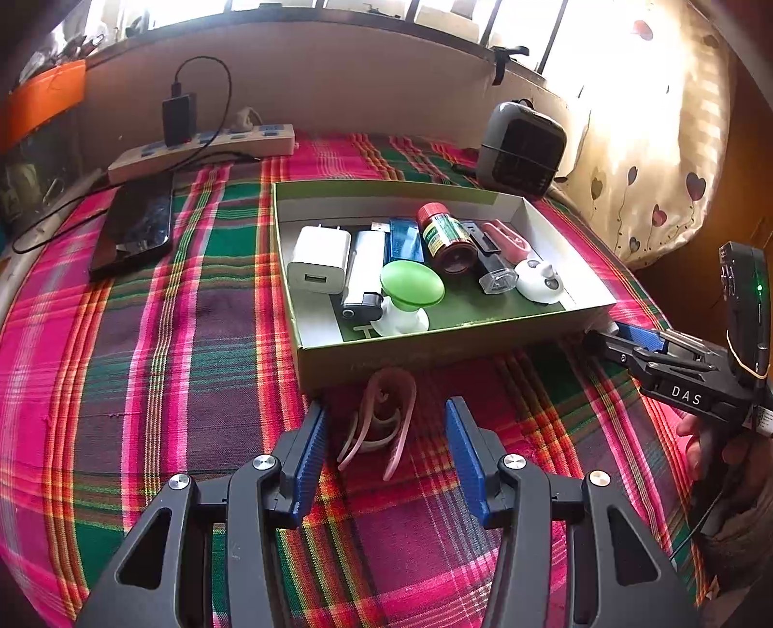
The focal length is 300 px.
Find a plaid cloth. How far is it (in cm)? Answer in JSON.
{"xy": [140, 378], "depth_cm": 11.3}
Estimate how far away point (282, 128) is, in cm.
31.0
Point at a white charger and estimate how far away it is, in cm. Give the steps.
Pixel: (320, 253)
Endpoints: (292, 254), (347, 263)
Span in pixels = √((347 - 292)² + (263 - 254)²) = 56 px
Actual span ≈ 3.1 cm
Depth = focal length · actual span / span in pixels = 300 · 3.1 / 56 = 16.6 cm
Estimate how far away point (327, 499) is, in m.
0.105
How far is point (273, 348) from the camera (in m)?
0.144
